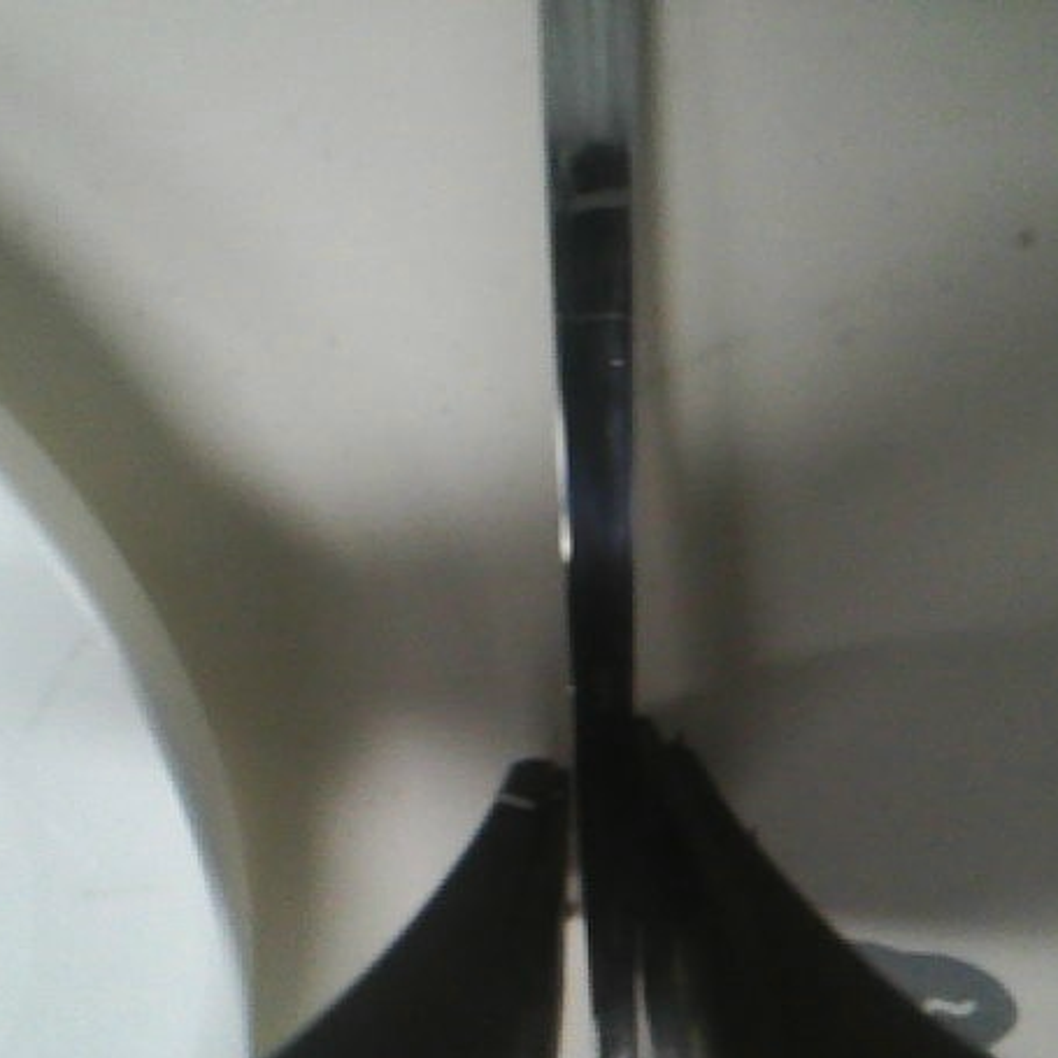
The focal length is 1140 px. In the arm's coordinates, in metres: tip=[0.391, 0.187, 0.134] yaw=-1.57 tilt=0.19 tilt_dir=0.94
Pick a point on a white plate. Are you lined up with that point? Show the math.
White plate: at (49, 942)
Going straight down, the gripper lands at: (625, 817)
Offset right in the image ~ -0.072 m
Offset up in the image ~ -0.022 m
Image right, in the arm's axes = (cos(yaw), sin(yaw)) = (cos(-1.57), sin(-1.57)) = (0.001, -1.000)
Image up, in the arm's axes = (-sin(yaw), cos(yaw)) = (1.000, 0.001)
Move = offset right * image right + offset up * image up = -0.072 * (0.001, -1.000) + (-0.022) * (1.000, 0.001) = (-0.022, 0.072) m
New position = tip + move = (0.391, 0.187) + (-0.022, 0.072) = (0.369, 0.259) m
Length of the move = sqrt((-0.022)**2 + 0.072**2) = 0.075 m
Lined up (within 0.02 m)? 0.075 >= 0.02, so no
